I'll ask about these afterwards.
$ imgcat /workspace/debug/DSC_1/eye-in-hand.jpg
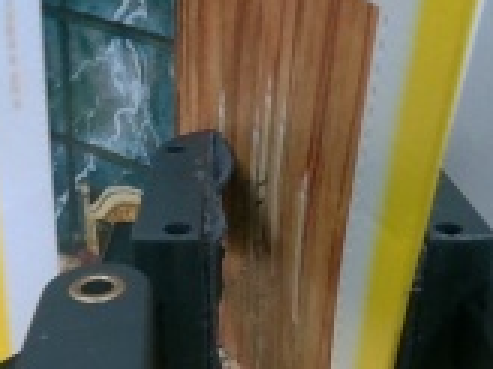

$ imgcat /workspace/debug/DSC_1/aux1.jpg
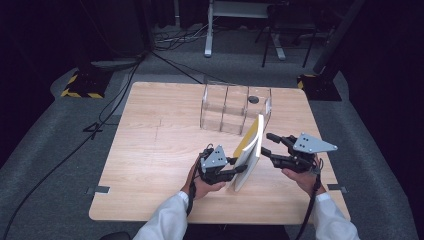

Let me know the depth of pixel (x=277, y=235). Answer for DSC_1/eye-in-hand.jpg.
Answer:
Approximately 3.9 in.
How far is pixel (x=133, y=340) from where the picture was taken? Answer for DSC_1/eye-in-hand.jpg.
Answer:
It's 2.6 in away.
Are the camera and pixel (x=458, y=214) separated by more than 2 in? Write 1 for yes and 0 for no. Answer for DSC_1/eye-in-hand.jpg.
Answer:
1
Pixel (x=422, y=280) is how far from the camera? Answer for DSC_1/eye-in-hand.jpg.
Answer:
3.3 in, roughly.
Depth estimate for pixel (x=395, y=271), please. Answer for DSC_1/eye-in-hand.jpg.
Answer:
About 3.3 in.
